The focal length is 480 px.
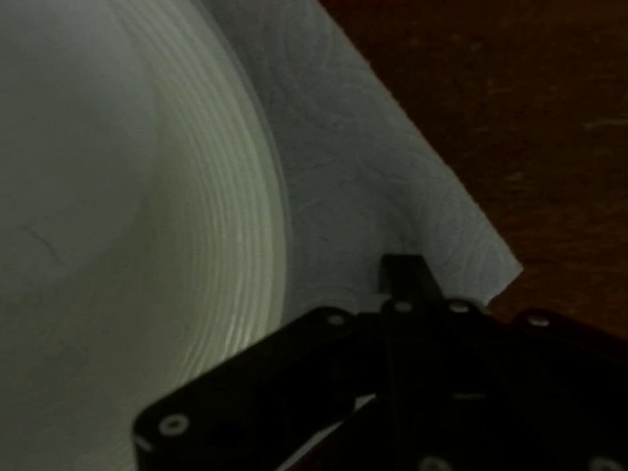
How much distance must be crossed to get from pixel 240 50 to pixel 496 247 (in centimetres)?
10.9

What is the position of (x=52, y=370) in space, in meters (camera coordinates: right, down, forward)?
(-0.091, 0.047, 0.166)

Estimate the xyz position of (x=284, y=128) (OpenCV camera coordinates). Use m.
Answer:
(-0.010, -0.034, 0.153)

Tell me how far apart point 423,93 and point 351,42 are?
1.15 inches

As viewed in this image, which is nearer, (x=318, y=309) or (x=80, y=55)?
(x=318, y=309)

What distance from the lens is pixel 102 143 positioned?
0.506ft

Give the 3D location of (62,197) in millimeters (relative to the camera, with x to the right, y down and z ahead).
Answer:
(-83, -13, 158)

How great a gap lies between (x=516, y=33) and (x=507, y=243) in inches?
2.84

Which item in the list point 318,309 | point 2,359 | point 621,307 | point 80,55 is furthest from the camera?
point 621,307

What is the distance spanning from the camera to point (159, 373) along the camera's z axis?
0.16 meters

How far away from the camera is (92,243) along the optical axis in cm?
16.3

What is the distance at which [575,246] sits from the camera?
0.589 feet

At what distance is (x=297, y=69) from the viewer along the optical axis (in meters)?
0.15

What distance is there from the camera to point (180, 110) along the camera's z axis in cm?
14.5

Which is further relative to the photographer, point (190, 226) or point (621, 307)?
point (621, 307)

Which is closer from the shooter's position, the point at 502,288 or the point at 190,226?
the point at 190,226

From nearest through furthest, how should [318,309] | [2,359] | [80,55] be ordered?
[318,309], [80,55], [2,359]

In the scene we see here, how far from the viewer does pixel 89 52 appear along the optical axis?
0.14m

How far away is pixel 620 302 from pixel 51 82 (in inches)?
8.49

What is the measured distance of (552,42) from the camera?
16.3 cm

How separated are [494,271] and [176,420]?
5.00 inches

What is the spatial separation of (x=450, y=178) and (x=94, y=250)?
4.87 inches

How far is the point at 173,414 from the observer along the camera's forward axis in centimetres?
8.8
